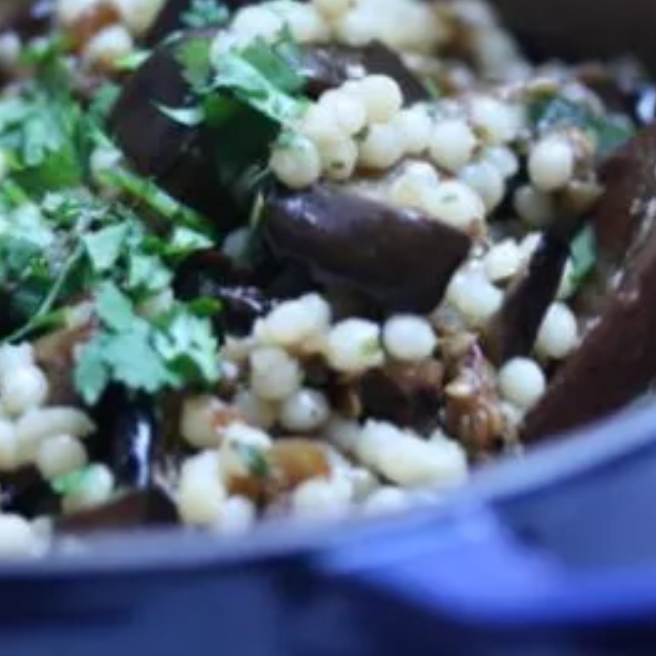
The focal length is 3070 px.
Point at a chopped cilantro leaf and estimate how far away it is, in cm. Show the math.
Pixel: (145, 349)
Edges: (83, 349), (217, 349)
Span in the image = 217 - 83 = 134 px
Real span ≈ 1.8 cm
Depth = focal length × real span / span in the image = 3070 × 1.8 / 134 = 41.2 cm
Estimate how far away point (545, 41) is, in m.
0.537
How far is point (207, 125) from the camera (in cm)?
43.3
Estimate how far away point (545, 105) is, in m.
0.465
